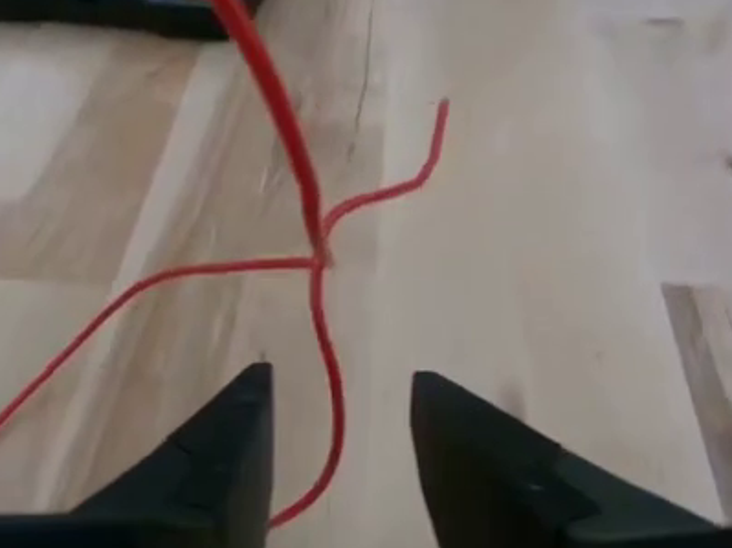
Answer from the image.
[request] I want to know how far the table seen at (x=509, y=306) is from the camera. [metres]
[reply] 0.19 metres.
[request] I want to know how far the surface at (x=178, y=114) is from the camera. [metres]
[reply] 0.24 metres.
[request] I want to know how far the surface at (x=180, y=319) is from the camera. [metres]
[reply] 0.18 metres.
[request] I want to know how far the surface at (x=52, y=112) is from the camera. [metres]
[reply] 0.24 metres.
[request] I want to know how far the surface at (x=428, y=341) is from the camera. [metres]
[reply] 0.18 metres.
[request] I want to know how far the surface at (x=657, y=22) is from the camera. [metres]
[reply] 0.29 metres.
